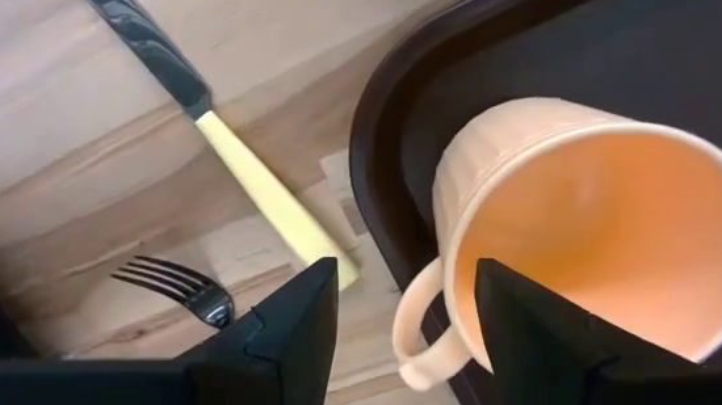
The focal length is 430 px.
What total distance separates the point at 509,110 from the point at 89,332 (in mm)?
268

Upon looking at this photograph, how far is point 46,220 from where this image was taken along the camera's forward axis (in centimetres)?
23.7

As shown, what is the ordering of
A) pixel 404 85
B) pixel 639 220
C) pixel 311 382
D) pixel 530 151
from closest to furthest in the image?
1. pixel 311 382
2. pixel 530 151
3. pixel 639 220
4. pixel 404 85

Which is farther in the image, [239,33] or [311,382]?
[239,33]

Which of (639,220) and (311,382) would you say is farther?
(639,220)

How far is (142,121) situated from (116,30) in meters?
0.04

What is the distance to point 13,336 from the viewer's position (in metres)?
0.26

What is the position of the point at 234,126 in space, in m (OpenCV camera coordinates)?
(-0.062, -0.037, 0.210)

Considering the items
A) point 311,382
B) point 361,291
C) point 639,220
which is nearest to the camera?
point 311,382

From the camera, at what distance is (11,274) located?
251 millimetres

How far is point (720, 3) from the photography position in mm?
170

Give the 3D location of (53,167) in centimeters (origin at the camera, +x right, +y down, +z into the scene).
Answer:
(-16.1, -1.9, 22.6)

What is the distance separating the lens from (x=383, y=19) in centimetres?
18.7

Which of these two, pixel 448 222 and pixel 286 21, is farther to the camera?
pixel 286 21

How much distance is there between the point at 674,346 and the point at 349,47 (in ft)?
0.55

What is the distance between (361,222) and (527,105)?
0.10 meters

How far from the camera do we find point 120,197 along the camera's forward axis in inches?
8.99

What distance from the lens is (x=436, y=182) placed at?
0.647ft

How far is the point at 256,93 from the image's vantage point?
0.669 ft

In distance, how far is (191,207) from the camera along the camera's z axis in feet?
0.74

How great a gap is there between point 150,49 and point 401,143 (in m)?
0.12

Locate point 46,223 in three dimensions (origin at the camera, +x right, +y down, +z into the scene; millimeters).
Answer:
(-173, 12, 238)

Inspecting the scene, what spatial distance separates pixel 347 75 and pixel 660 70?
139 mm
